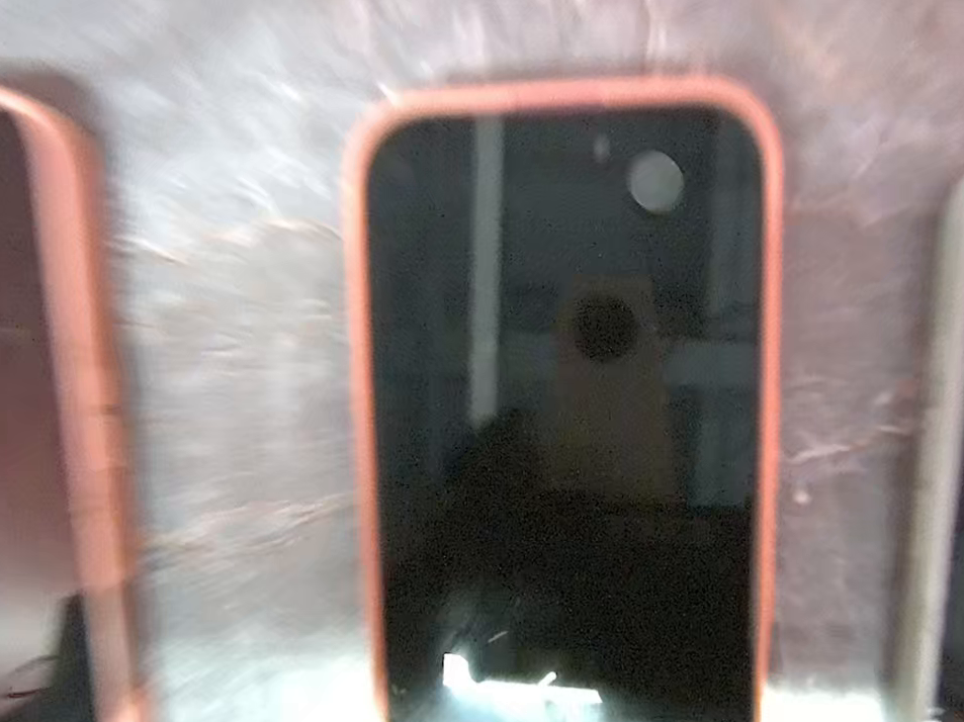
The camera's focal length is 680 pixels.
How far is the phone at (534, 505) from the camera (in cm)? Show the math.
Physical size ≈ 7.8 cm
Endpoints: (361, 503), (773, 508)
Size in pixels = √((773 − 361)² + (508 − 503)²) = 412 px
Distance from the camera = focal length × physical size / size in pixels = 680 × 7.8 / 412 = 12.9 cm
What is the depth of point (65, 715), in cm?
13.9
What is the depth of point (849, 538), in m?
0.132
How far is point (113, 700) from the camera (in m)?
0.138
